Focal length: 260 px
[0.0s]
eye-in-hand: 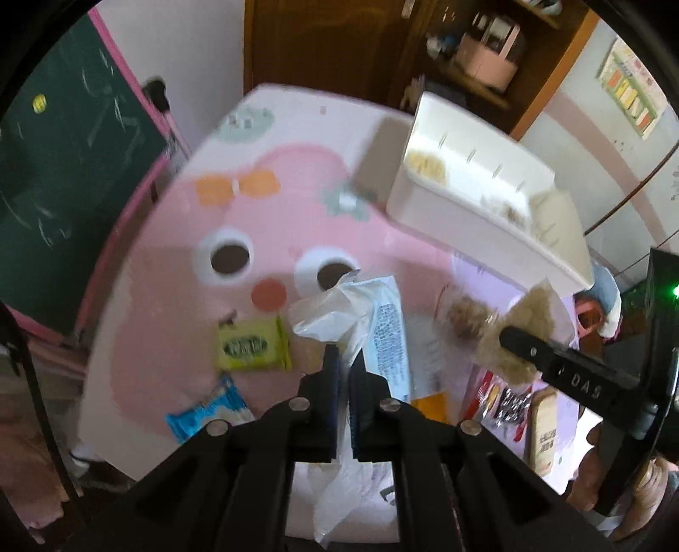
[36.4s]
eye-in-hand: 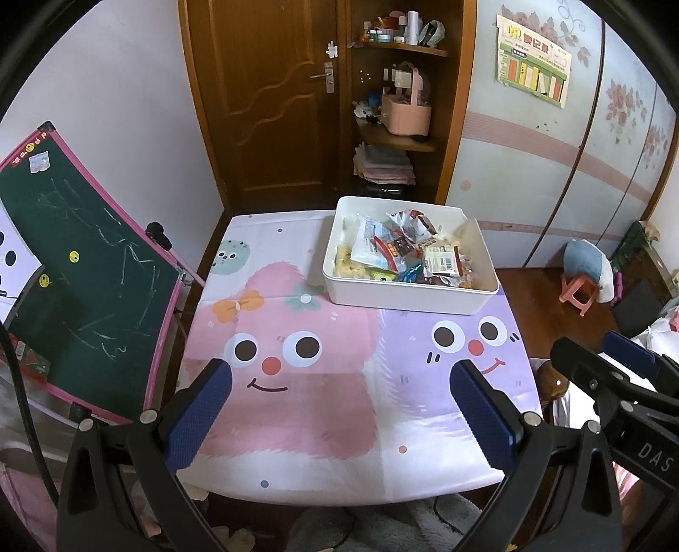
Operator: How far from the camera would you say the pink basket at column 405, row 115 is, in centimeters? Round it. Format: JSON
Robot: {"value_cm": 87}
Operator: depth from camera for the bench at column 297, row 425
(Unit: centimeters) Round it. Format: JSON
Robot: {"value_cm": 36}
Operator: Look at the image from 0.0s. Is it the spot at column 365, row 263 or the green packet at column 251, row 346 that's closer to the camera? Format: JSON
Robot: {"value": "green packet at column 251, row 346"}
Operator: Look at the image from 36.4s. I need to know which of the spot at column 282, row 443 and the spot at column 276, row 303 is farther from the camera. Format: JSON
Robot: {"value": "spot at column 276, row 303"}
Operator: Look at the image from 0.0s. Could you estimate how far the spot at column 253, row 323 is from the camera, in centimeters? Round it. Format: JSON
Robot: {"value_cm": 21}
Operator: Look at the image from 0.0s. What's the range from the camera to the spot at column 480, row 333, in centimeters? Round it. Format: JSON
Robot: {"value_cm": 25}
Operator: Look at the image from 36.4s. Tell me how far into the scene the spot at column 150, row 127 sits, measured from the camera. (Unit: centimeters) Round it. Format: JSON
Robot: {"value_cm": 77}
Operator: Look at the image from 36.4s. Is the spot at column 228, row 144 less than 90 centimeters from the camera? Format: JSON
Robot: {"value": false}
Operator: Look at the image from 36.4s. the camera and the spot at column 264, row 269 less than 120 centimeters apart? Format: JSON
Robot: {"value": true}
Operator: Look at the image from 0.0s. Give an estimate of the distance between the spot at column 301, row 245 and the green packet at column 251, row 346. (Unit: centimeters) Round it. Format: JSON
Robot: {"value_cm": 12}
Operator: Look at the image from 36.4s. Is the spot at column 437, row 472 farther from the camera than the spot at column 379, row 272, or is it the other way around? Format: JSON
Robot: {"value": "spot at column 379, row 272"}
